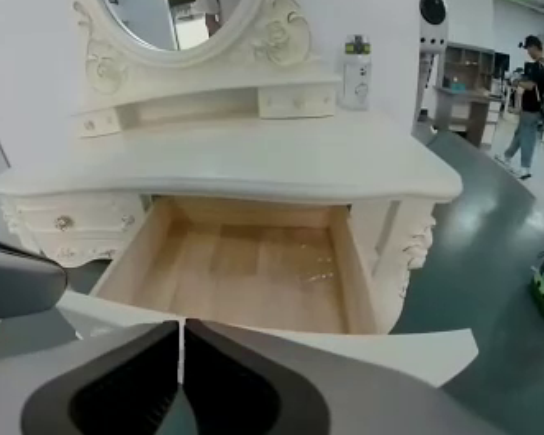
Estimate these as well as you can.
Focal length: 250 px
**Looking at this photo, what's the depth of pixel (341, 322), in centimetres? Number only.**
31.4

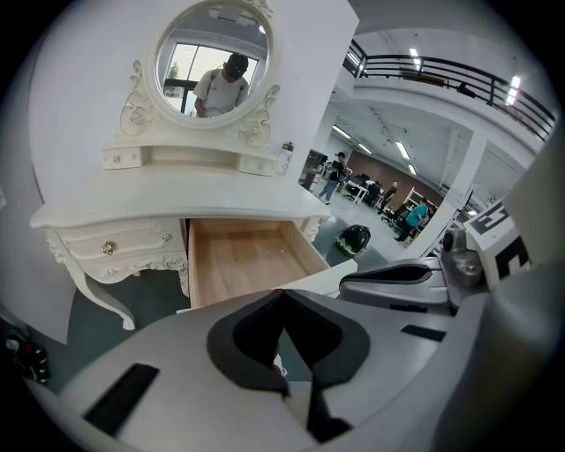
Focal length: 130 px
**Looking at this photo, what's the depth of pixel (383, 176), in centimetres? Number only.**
470.5

